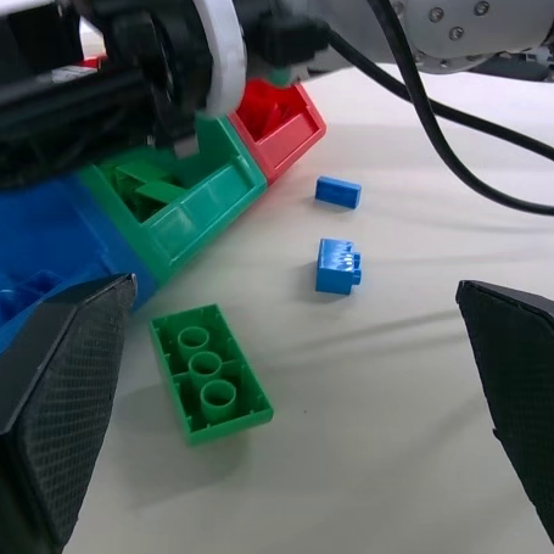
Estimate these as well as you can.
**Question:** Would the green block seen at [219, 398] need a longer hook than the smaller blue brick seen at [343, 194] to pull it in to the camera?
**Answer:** No

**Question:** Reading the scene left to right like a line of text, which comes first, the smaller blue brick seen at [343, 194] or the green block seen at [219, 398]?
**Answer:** The green block

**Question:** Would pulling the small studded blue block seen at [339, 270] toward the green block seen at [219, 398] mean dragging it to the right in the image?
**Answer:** No

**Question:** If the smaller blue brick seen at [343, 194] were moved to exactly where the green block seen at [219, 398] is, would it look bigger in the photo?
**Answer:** Yes

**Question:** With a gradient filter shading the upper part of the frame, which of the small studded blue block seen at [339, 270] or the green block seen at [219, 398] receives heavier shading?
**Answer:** The small studded blue block

